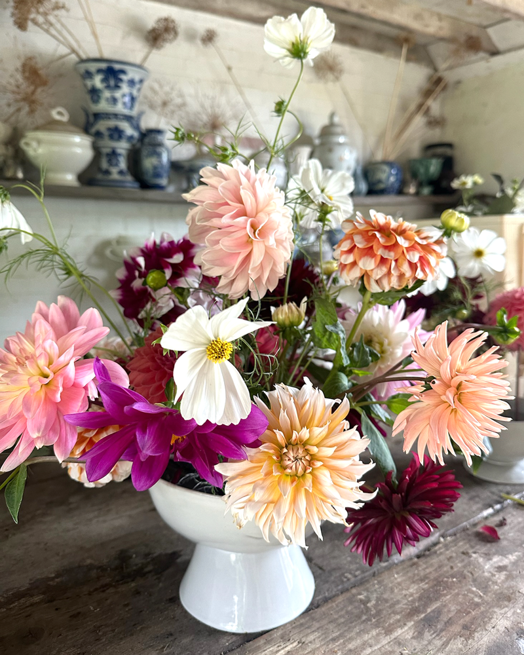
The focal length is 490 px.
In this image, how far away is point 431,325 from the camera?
0.84m

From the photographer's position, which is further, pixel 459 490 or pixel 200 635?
pixel 459 490

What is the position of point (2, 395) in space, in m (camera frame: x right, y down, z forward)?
(-0.19, 0.05, 0.36)

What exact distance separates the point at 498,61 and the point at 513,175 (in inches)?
14.4

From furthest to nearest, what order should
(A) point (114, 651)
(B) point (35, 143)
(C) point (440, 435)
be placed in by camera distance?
(B) point (35, 143)
(A) point (114, 651)
(C) point (440, 435)

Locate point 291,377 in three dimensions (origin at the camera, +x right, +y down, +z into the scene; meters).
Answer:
(0.03, 0.05, 0.45)

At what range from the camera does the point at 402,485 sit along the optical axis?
43cm

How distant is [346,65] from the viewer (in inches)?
60.9

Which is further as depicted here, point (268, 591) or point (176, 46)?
point (176, 46)

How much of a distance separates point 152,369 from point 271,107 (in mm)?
1252

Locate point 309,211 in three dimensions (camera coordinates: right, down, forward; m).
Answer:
(0.05, -0.13, 0.54)

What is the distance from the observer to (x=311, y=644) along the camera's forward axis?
45 cm

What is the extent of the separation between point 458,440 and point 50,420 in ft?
0.95

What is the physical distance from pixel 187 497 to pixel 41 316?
193 mm

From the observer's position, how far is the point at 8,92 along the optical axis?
1073 mm

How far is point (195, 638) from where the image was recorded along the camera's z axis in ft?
1.51

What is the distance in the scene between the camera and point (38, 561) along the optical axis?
1.87ft

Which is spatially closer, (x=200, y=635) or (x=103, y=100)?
(x=200, y=635)

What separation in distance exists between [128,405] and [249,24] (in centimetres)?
137

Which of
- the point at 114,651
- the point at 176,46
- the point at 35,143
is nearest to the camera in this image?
the point at 114,651

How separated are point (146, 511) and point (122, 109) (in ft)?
2.86

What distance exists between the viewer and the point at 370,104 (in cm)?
162

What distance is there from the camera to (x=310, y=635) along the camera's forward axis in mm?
466
